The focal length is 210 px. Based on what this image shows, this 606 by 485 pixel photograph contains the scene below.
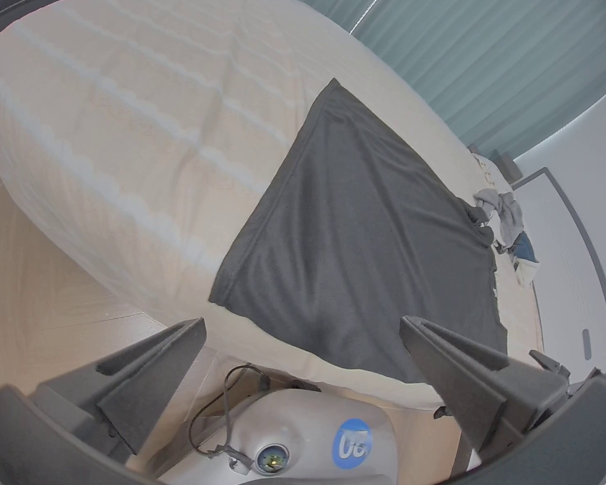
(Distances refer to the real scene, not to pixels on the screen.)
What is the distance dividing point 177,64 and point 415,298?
385mm

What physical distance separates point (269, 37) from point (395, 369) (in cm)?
56.4

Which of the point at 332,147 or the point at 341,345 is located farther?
the point at 332,147

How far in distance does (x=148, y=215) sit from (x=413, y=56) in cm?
181.0

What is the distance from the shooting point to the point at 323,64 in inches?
14.25

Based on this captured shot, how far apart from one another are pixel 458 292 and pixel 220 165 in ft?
1.22

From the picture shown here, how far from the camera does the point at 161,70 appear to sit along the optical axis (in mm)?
153

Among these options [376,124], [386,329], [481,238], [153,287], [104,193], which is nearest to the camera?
[104,193]

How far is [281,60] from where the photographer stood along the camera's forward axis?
0.28 metres

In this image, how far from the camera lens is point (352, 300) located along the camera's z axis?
0.18m

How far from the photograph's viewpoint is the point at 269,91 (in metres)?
0.23

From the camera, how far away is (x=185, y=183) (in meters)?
0.14

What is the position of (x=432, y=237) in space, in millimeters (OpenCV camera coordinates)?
(201, -4, 299)

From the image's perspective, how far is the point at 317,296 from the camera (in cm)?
16.6

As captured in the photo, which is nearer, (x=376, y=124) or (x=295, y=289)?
(x=295, y=289)

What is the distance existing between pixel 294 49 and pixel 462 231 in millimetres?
523

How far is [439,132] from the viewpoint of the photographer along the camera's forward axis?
0.74m

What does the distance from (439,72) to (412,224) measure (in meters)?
1.66

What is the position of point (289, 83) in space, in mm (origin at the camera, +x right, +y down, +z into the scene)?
(-20, -234, 260)

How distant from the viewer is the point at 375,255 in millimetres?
214

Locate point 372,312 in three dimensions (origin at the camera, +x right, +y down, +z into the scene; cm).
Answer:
(6.4, 6.5, 18.7)

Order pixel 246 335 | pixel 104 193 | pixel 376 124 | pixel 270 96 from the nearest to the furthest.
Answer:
pixel 104 193 < pixel 246 335 < pixel 270 96 < pixel 376 124

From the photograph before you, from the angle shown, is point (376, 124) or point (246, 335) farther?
point (376, 124)
